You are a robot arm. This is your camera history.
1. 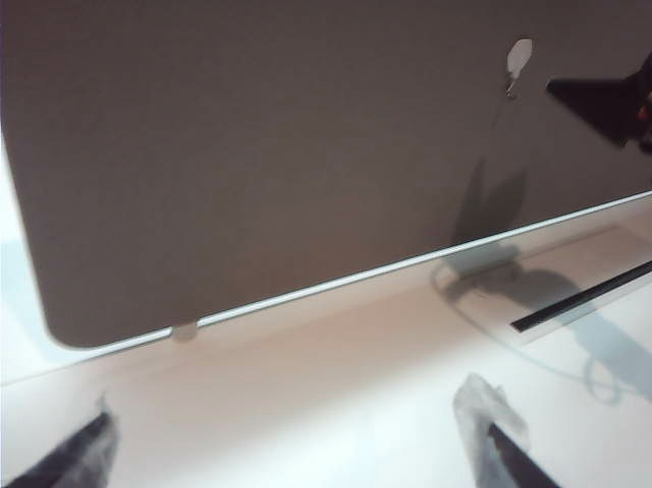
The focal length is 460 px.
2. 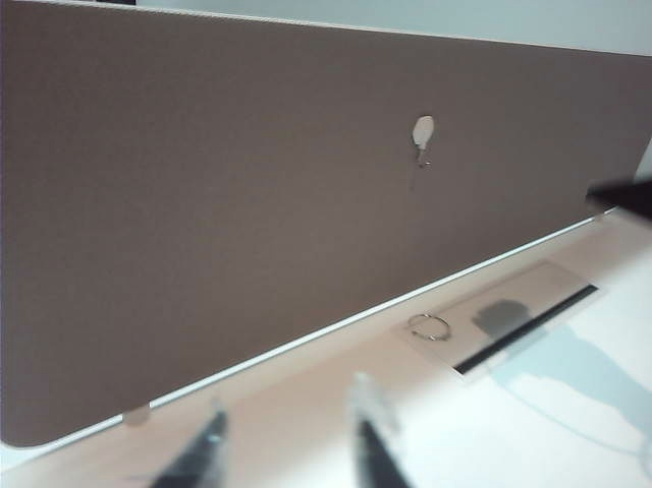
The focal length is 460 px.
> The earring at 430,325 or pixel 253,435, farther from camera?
earring at 430,325
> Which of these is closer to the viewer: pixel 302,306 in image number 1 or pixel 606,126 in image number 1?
pixel 606,126 in image number 1
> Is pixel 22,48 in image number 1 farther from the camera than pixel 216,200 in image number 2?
no
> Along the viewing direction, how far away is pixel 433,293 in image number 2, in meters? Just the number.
0.678
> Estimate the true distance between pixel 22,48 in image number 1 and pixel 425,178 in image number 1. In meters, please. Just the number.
0.343
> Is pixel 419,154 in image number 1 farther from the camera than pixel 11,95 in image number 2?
yes
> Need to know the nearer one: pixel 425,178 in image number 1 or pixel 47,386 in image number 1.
pixel 47,386 in image number 1
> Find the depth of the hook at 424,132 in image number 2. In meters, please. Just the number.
0.496
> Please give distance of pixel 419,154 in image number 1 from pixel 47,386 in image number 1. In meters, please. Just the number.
0.367
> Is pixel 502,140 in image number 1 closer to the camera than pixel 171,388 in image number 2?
no
